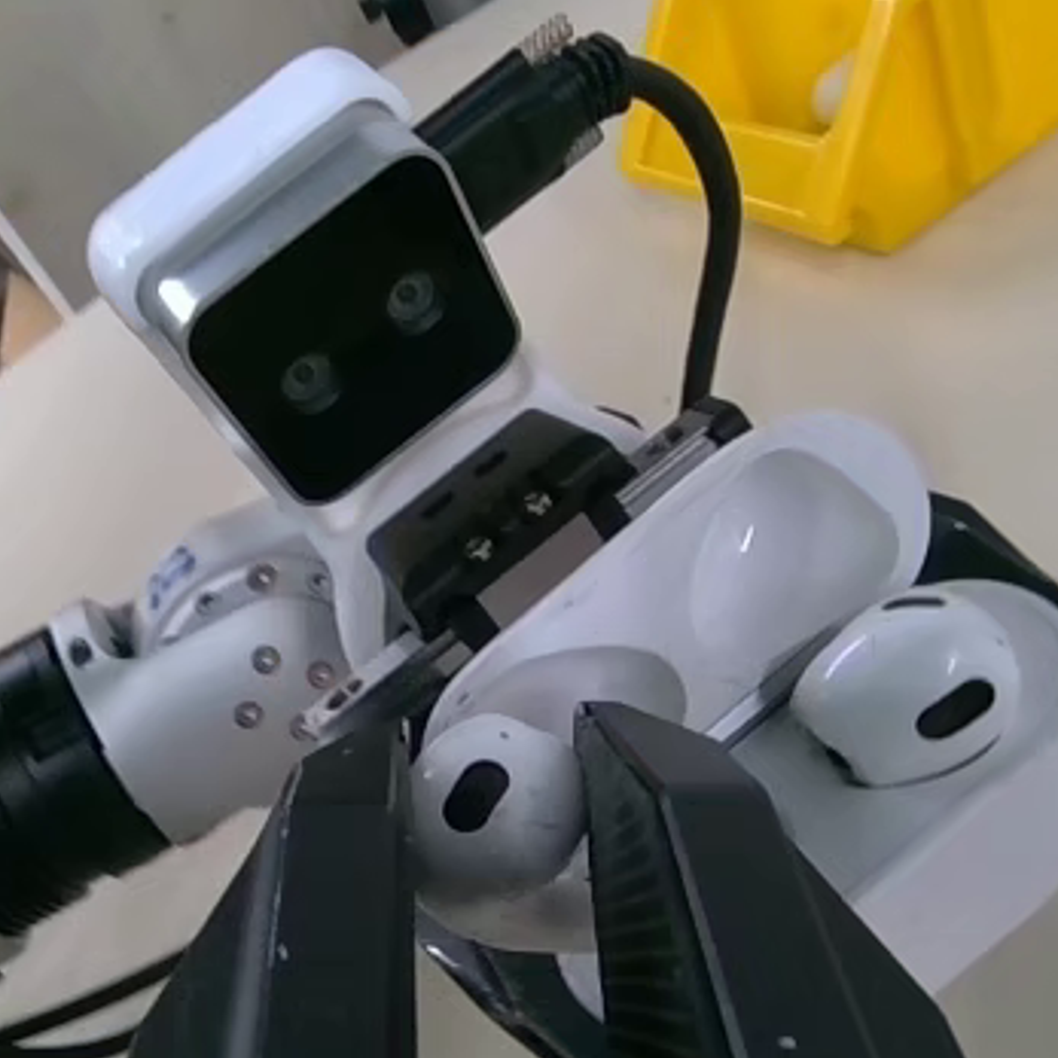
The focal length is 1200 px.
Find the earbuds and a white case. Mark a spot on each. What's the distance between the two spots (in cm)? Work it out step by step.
Earbuds: pixel (907, 690), depth ≈ 11.0 cm
White case: pixel (974, 809), depth ≈ 11.2 cm
Offset in the image plane ≈ 1.3 cm
Depth offset = 11.2 - 11.0 = 0.2 cm
Straight-line distance = sqrt(offset in the image plane^2 + depth offset^2) = sqrt(1.3^2 + 0.2^2) = 1.3 cm
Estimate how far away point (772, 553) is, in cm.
11.7
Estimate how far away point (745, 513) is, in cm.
11.7
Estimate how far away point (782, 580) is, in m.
0.12
